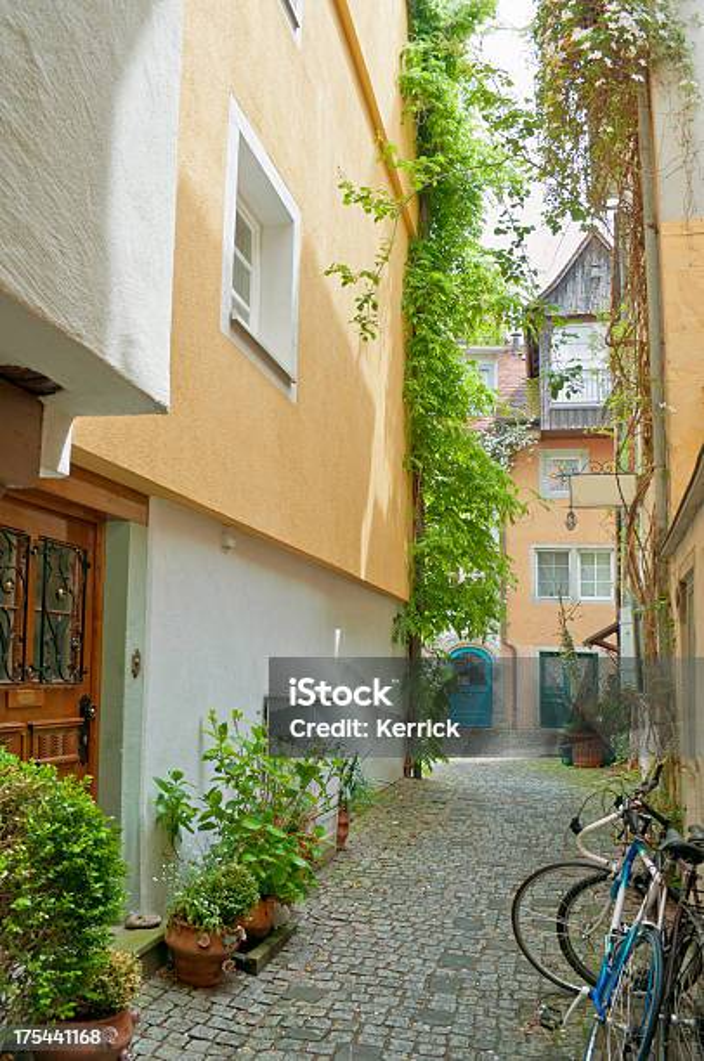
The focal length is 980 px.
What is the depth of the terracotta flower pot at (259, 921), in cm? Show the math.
Edges: (259, 899), (259, 939)
Physical span ≈ 21.3 cm
Apparent span = 939 - 899 = 40 px
Distance from the camera = focal length * physical span / apparent span = 980 * 21.3 / 40 = 521.9 cm
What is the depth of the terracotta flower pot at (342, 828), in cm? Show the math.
Edges: (344, 805), (341, 850)
Physical span ≈ 37.9 cm
Apparent span = sqrt((344 - 341)^2 + (850 - 805)^2) = 45 px
Distance from the camera = focal length * physical span / apparent span = 980 * 37.9 / 45 = 825.4 cm
